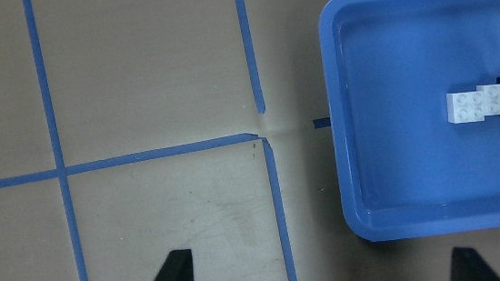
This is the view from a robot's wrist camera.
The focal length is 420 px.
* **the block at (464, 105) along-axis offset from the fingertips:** 12 inches
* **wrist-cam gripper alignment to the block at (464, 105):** 7 inches right; 1 inch up
